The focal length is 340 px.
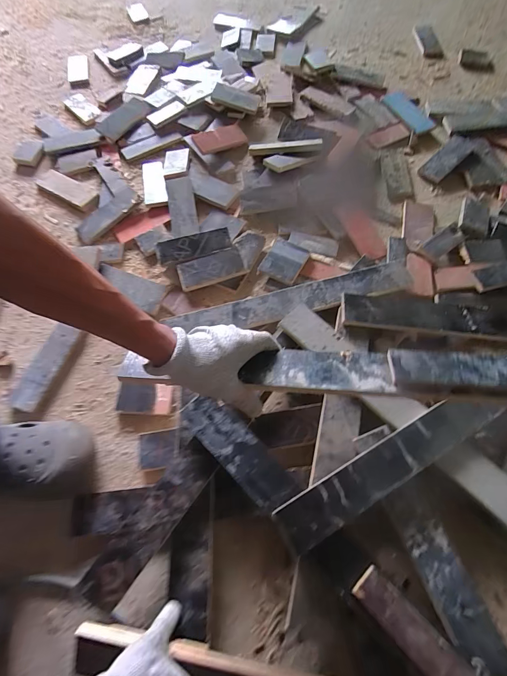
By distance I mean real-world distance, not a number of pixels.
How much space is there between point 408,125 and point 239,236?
0.61 m

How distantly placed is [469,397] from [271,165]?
72.9 cm

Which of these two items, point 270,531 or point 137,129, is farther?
point 137,129

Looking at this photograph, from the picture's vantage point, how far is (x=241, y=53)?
112.7cm

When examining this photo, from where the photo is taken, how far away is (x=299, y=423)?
584mm

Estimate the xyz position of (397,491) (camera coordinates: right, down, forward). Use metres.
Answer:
(0.211, 0.224, 0.494)

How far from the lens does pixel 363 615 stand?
438 mm

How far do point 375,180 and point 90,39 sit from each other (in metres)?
1.19

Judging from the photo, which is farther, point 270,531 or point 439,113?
point 439,113

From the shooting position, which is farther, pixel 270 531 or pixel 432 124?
pixel 432 124

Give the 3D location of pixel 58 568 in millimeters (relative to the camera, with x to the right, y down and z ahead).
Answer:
(-305, 361, 528)

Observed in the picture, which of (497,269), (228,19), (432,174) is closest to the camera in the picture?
(497,269)

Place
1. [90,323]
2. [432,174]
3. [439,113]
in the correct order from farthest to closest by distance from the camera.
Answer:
[439,113] → [432,174] → [90,323]

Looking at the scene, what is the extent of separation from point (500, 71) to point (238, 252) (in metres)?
1.05

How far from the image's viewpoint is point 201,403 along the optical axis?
21.74 inches

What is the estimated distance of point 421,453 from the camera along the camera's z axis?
0.51 m

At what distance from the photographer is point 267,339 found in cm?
44.1

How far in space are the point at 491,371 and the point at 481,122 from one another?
88.9 centimetres

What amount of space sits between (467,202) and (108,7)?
1.52m

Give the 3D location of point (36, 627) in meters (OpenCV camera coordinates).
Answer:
(-0.317, 0.423, 0.494)

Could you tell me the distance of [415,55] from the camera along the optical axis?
1095 mm

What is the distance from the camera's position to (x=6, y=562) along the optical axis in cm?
53.6

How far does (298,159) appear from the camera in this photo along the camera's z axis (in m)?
0.87
